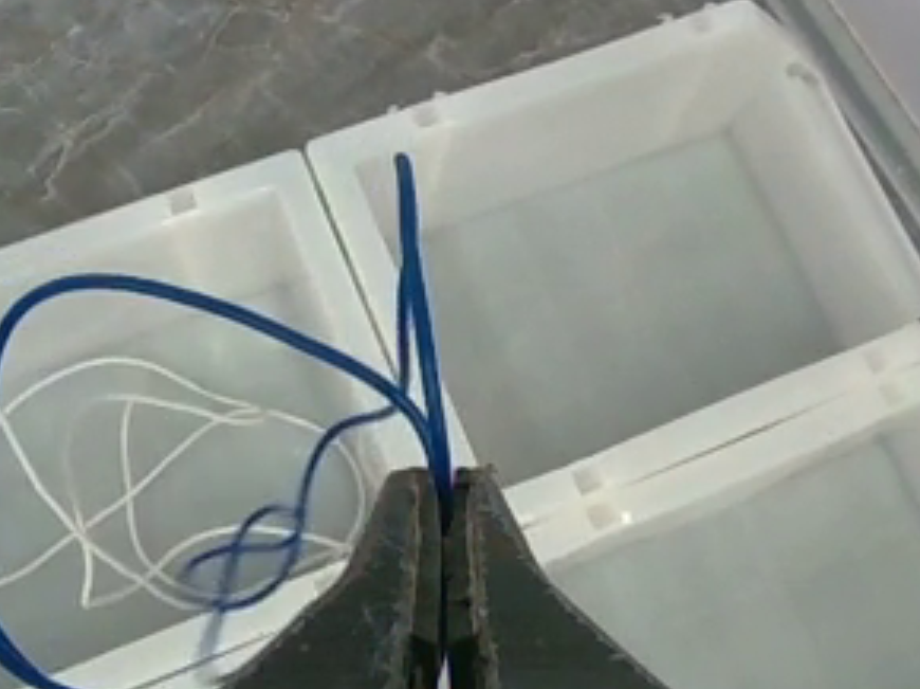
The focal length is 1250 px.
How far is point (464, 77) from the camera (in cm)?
44.1
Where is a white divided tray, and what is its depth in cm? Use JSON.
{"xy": [661, 220], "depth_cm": 42.8}
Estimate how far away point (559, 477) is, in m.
0.321
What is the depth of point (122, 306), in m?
0.371
